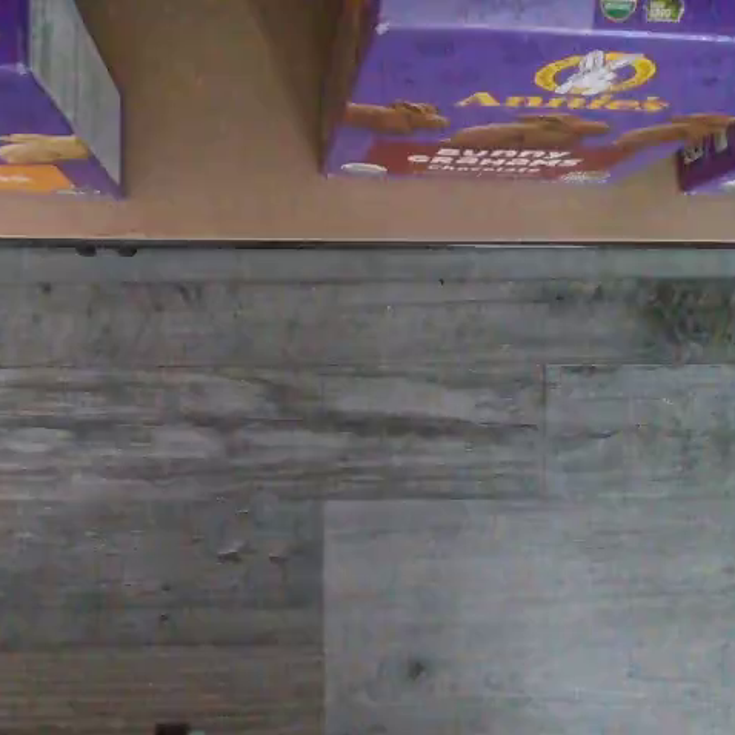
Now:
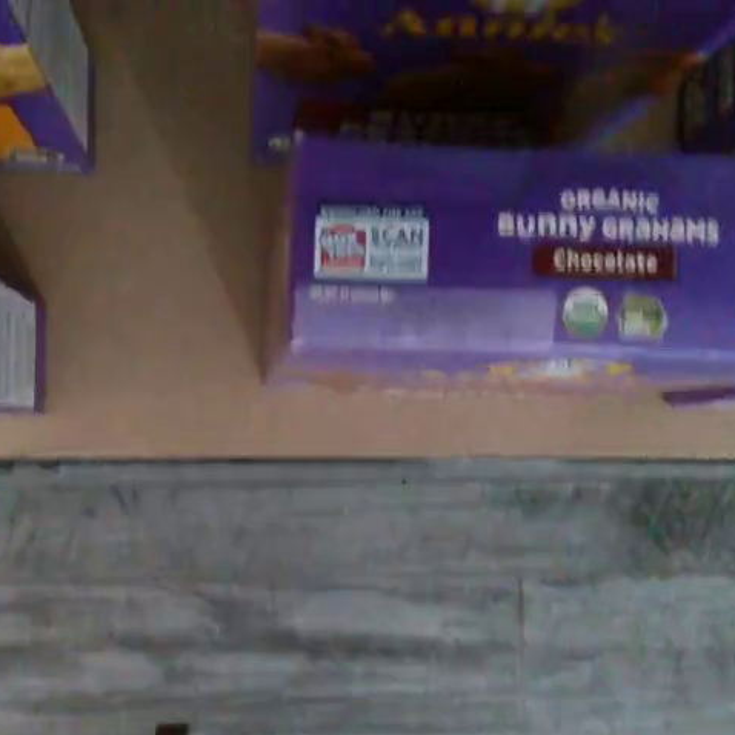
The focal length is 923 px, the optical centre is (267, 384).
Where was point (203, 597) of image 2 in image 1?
[260, 381]
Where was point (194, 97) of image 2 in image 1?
out of view
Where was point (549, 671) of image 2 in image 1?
[568, 448]
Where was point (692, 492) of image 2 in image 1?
[704, 290]
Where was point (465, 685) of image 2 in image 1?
[492, 459]
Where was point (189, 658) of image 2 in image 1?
[248, 435]
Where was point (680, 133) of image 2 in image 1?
out of view
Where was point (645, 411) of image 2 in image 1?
[664, 196]
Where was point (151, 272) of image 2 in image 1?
[219, 68]
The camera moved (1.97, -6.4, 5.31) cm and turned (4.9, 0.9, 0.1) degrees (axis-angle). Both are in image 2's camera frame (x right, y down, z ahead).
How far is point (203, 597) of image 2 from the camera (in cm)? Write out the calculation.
Same point in image 1: (260, 381)
Lens distortion: small
Corrected for the turn = (260, 381) rotated by (-4.9, -0.9, -0.1) degrees = (246, 460)
Parallax in y = 460 - 597 = -137 px
Pixels from centre = 460 - 384 = 76 px
Depth = (focal length * move down - pixels from centre * move ahead) / parallax = (923 * (-6.4) - 76 * 5.31) / (-137) = (-5907.2 - 403.56) / (-137) = -6310.76 / (-137) = 46.1 cm
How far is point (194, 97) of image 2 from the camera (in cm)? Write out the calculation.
Same point in image 1: out of view, so can't triangulate
Depth by eye ≈ 40.4 cm
